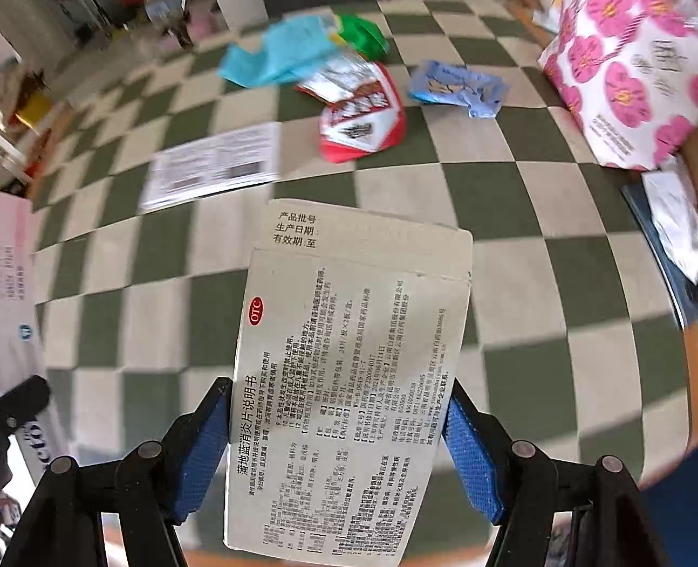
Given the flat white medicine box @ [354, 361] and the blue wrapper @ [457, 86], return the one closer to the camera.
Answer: the flat white medicine box
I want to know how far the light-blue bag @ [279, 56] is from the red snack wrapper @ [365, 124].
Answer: 6.5 inches
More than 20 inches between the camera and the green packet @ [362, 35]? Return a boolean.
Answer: false
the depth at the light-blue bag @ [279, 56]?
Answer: 12.0 inches
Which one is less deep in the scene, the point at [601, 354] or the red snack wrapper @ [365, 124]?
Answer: the point at [601, 354]
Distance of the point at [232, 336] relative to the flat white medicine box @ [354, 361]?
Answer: 5.8 inches
